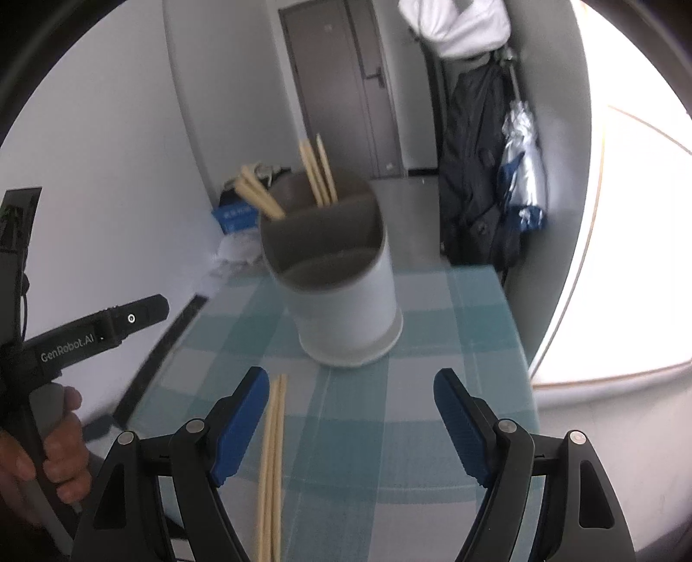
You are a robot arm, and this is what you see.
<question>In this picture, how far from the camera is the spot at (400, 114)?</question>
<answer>189.5 centimeters</answer>
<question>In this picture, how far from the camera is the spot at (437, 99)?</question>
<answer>70.8 centimeters</answer>
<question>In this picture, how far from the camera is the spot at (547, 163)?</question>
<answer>30.0 centimeters</answer>
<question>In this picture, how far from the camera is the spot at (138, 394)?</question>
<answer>75.4 centimeters</answer>
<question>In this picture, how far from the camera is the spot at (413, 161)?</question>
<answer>218.0 centimeters</answer>
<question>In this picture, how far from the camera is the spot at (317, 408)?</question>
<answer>23.2 centimeters</answer>
